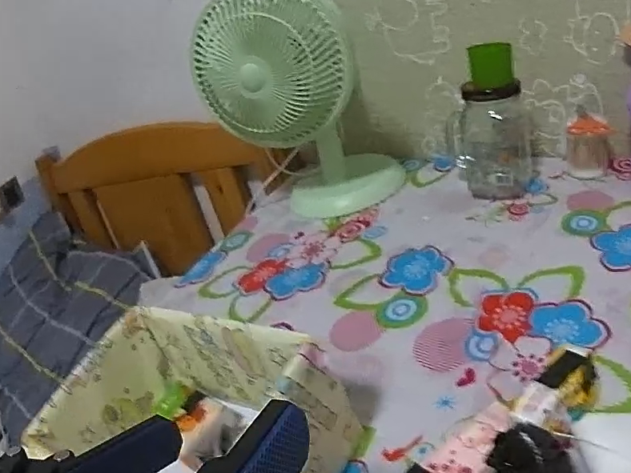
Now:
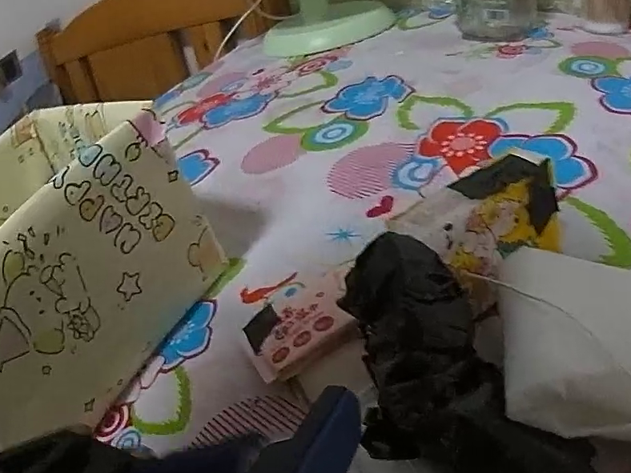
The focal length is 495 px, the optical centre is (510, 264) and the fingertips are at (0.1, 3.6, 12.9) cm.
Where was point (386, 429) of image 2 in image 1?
out of view
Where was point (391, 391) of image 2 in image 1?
out of view
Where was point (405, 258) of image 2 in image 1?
[536, 440]
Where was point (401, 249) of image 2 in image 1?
[531, 434]
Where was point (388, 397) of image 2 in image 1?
out of view
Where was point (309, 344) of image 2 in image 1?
out of view
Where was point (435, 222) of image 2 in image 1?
[537, 409]
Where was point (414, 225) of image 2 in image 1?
[526, 412]
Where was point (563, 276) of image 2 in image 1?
[614, 429]
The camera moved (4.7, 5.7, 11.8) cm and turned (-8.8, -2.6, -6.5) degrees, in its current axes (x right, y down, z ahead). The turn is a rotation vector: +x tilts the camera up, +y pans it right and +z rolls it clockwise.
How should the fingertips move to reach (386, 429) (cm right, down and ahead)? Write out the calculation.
Match in image 1: out of view, so can't triangulate
Estimated depth ≈ 13.1 cm
Right of the camera ≈ -3.5 cm
Down from the camera ≈ 4.6 cm
Offset = (right, down, depth) − fingertips = (-3.5, 4.6, 13.1) − (0.1, 3.6, 12.9) = (-3.6, 1.0, 0.2) cm
Between the fingers? maybe
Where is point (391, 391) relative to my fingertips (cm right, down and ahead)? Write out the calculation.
Match in image 1: out of view, so can't triangulate
Estimated depth ≈ 13.3 cm
Right of the camera ≈ -3.4 cm
Down from the camera ≈ 3.6 cm
Offset = (right, down, depth) − fingertips = (-3.4, 3.6, 13.3) − (0.1, 3.6, 12.9) = (-3.5, 0.0, 0.4) cm
Between the fingers? maybe
